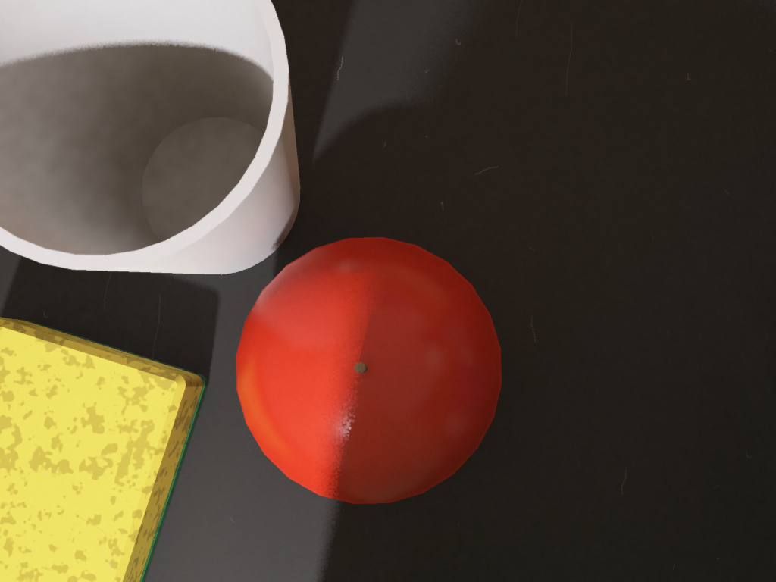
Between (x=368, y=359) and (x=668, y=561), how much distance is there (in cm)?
12.8

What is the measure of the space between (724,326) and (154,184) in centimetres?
18.7

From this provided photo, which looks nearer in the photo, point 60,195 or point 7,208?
point 7,208

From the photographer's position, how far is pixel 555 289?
290 millimetres

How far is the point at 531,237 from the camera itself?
0.291m

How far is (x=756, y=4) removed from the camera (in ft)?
0.972

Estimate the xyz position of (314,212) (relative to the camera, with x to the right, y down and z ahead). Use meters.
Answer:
(-0.024, -0.025, 0.294)

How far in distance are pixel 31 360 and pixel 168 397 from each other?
41 mm

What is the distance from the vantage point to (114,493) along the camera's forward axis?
0.841 feet

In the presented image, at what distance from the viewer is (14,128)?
217 mm

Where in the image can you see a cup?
(145, 134)

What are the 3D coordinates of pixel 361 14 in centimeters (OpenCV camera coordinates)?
(-0.9, -9.1, 30.0)

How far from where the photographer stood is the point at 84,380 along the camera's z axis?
26.0 centimetres

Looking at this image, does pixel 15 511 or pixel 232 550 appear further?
pixel 232 550

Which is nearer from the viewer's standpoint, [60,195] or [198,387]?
[60,195]

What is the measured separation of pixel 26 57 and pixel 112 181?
0.197 ft

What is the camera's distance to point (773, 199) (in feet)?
0.953

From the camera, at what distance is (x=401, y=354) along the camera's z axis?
222mm
